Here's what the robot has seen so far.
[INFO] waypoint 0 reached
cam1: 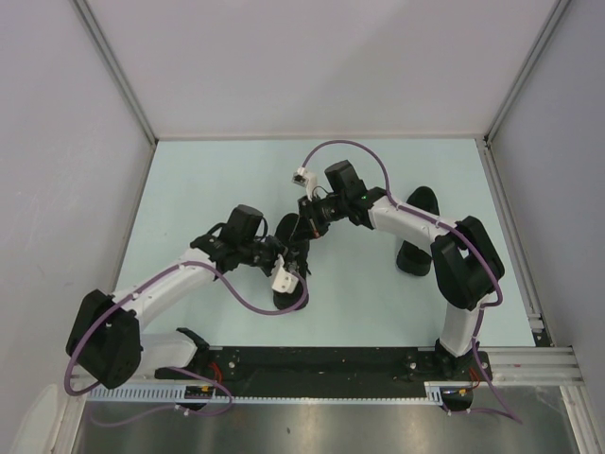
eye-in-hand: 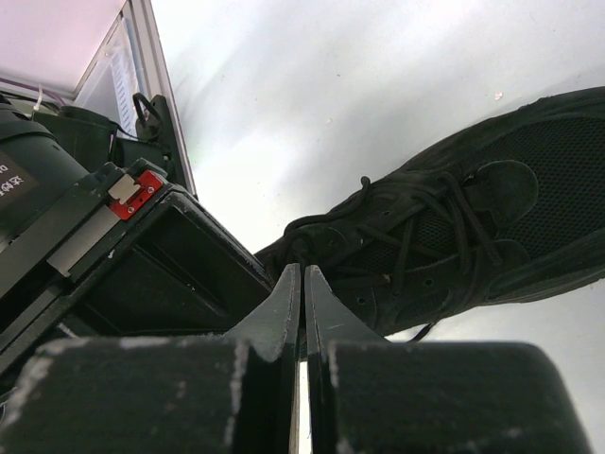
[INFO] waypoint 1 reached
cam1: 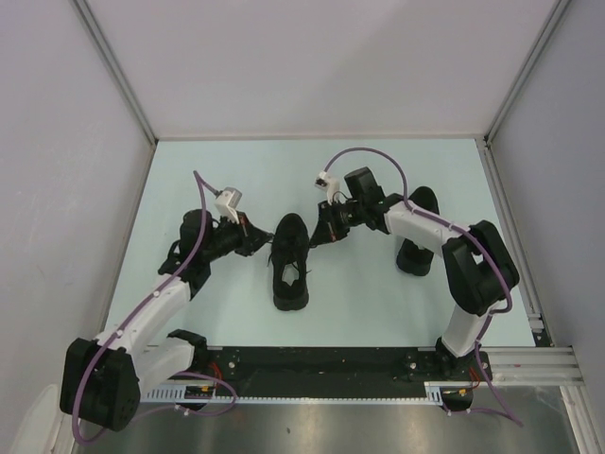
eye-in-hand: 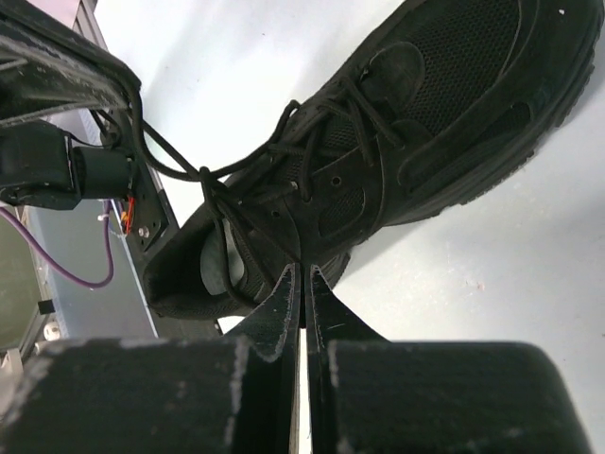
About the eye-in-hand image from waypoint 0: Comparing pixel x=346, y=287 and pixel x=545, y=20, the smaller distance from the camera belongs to pixel x=346, y=287.
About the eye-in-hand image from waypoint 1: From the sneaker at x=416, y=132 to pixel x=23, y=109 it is 17.0cm.
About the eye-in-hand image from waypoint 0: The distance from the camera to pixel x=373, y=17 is 29.0cm.
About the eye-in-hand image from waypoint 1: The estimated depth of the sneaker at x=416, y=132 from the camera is 15.4cm.
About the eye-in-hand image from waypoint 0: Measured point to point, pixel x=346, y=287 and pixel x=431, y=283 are 3.8cm apart.
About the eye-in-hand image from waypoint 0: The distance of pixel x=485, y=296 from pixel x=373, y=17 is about 23.2cm.
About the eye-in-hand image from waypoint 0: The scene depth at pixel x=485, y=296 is 17.2cm.
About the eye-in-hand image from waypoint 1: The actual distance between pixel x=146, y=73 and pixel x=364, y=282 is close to 37.8cm.
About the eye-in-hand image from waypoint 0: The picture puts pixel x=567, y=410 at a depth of 3.1cm.
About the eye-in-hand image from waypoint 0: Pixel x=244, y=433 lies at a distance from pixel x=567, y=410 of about 3.0cm.
